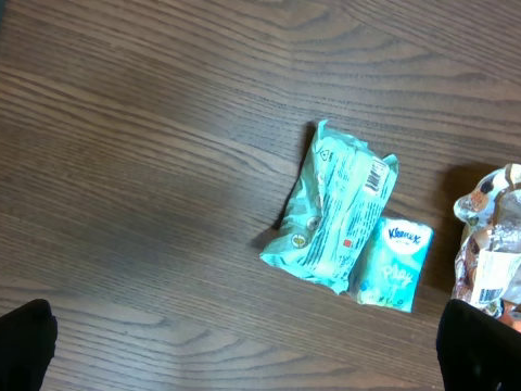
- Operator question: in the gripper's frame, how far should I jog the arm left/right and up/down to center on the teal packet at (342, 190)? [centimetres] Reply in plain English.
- To line the gripper up with the teal packet at (342, 190) in its own frame, it should move 8.8 cm to the right and 4.4 cm down.
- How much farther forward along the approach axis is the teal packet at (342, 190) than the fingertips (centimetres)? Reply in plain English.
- The approach depth from the fingertips to the teal packet at (342, 190) is about 17.7 cm.
